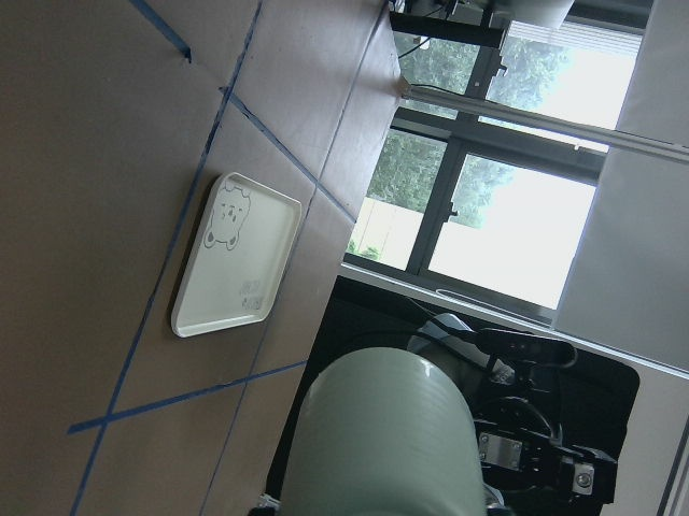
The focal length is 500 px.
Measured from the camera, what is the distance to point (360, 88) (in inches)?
41.15

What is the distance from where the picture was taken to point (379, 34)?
3.425 ft

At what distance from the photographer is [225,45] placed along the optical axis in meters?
0.600

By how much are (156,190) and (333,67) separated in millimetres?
481

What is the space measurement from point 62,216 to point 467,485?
0.432 m

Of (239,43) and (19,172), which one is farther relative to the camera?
(239,43)

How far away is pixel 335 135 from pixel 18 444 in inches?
29.43

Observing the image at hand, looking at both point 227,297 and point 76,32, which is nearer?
point 76,32

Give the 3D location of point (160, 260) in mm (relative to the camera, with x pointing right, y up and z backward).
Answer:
(-224, 0, -611)

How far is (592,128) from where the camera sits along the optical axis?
4.739 feet

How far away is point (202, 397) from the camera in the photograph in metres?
0.850

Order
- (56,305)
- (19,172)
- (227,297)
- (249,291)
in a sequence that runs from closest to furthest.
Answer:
1. (19,172)
2. (56,305)
3. (227,297)
4. (249,291)

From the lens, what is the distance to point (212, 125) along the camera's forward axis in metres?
0.620

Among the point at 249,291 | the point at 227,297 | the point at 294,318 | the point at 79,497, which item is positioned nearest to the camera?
the point at 79,497

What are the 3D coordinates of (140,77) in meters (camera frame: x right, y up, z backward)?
(-0.195, 0.175, -0.478)

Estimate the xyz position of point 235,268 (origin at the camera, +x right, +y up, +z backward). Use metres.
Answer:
(-0.178, -0.012, -0.812)

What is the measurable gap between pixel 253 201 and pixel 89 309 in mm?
332

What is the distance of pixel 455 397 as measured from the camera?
161mm

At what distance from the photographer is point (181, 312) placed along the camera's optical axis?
685 mm

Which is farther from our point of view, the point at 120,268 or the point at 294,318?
the point at 294,318

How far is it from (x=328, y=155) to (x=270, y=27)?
0.364 meters

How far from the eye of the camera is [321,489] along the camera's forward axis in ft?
0.410

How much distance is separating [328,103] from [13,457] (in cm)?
73.2
